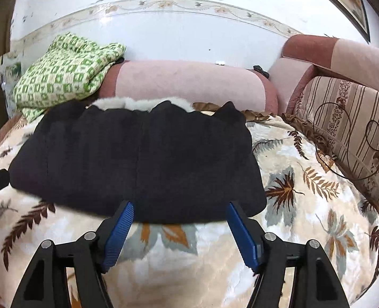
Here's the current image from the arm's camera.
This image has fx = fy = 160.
The depth of the spot at pixel (230, 158) is 22.5 cm.
The white tiled wall at pixel (182, 37) appears at a camera distance of 70.5 cm.
The estimated depth of the spot at pixel (184, 252) from the camera is 19.0 cm.
Looking at the spot at pixel (221, 52) and the spot at pixel (71, 175), the camera sits closer to the spot at pixel (71, 175).
Comparing the spot at pixel (260, 62) with the spot at pixel (142, 221), the object at greater depth is the spot at pixel (260, 62).
The spot at pixel (140, 230) has a depth from the camera of 21.1 cm.
Between the white tiled wall at pixel (182, 37) and the spot at pixel (221, 52), the distance is 22.4 cm.
The Euclidean distance from the spot at pixel (71, 175) to the spot at pixel (142, 221) measures 11.8 cm.
